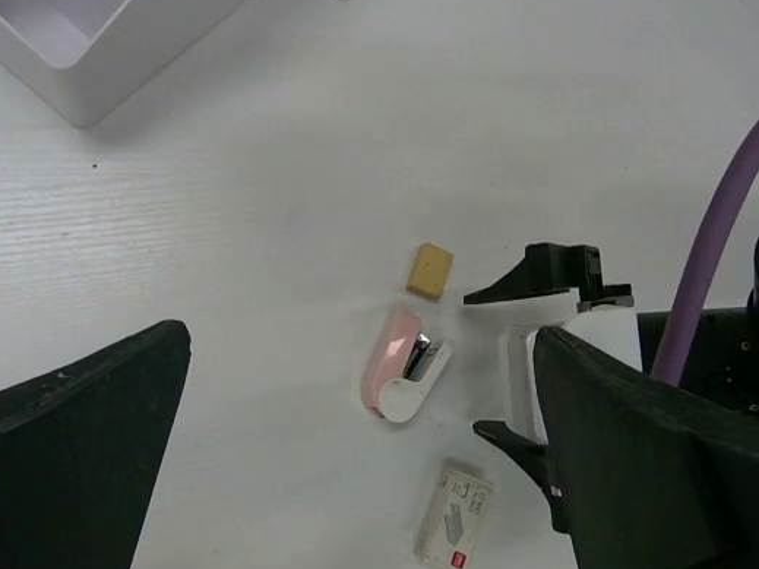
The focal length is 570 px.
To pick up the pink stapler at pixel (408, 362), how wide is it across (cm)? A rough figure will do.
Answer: about 4 cm
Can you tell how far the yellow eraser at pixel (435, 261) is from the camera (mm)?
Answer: about 377 mm
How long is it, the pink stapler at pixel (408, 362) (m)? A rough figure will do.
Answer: about 0.06 m
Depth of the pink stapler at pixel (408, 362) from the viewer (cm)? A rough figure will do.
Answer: about 35 cm
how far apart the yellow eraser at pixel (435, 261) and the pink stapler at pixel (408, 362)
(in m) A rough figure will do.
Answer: about 0.07 m
